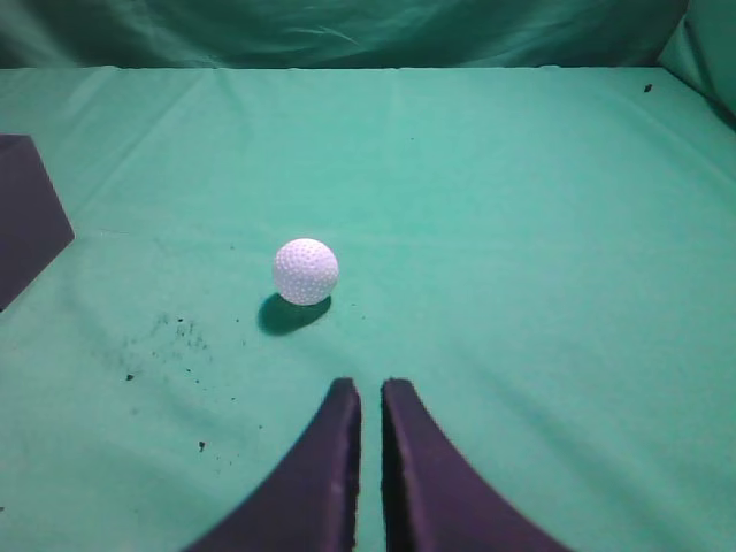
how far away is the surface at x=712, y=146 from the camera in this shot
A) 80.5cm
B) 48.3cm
B
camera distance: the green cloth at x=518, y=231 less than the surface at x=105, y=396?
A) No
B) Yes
A
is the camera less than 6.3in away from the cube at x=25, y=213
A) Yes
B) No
B
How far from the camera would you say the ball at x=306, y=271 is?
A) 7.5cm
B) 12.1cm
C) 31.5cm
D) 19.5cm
C
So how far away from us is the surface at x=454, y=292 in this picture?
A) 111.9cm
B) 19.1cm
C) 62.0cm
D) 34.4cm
D
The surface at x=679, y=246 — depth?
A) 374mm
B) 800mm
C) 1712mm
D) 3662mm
A
